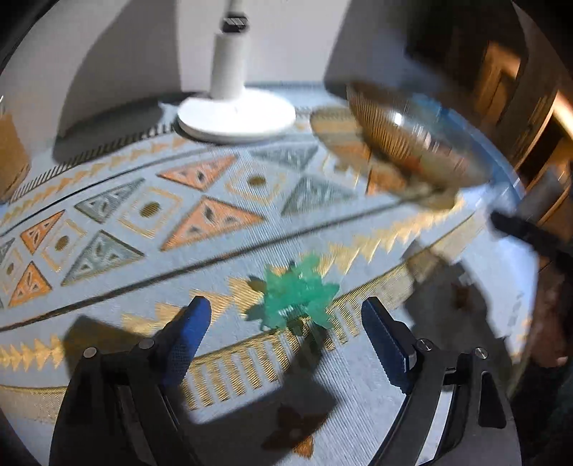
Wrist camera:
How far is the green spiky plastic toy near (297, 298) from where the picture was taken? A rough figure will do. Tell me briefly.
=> Somewhere near 14cm.
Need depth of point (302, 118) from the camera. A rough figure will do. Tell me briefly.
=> 29cm from the camera.
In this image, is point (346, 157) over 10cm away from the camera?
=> Yes.
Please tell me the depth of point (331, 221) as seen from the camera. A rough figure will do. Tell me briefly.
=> That's 18cm.
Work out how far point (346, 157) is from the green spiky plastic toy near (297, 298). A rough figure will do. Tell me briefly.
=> That's roughly 19cm.
